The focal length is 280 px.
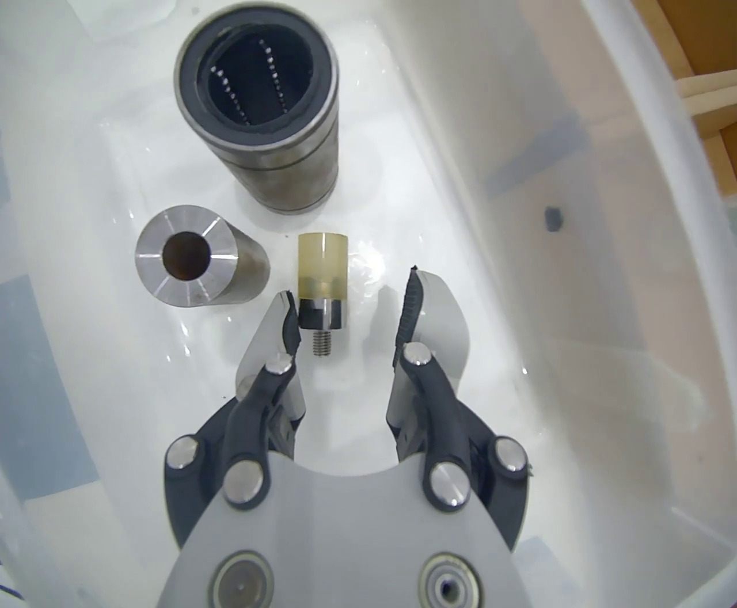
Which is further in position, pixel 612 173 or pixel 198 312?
pixel 198 312

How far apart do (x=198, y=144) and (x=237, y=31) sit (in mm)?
83

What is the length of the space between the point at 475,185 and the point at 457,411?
12.0cm

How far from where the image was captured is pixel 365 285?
151 mm

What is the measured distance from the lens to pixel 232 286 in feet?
0.340

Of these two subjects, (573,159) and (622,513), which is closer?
(573,159)

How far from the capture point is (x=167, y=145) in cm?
14.7

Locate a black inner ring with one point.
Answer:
[263,109]

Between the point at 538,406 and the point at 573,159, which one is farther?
the point at 538,406

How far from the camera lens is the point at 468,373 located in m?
0.155

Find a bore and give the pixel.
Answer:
[198, 265]

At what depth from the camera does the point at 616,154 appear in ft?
0.256

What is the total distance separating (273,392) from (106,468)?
0.155m

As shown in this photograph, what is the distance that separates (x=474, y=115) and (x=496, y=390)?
14.6 centimetres

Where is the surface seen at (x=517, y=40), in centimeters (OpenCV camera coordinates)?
(6.0, -9.3, 9.2)

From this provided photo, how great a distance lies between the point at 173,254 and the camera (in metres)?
0.099

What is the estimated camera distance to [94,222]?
0.145 meters

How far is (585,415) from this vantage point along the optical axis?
128 millimetres

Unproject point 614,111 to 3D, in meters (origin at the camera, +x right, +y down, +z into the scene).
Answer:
(0.078, -0.055, 0.074)
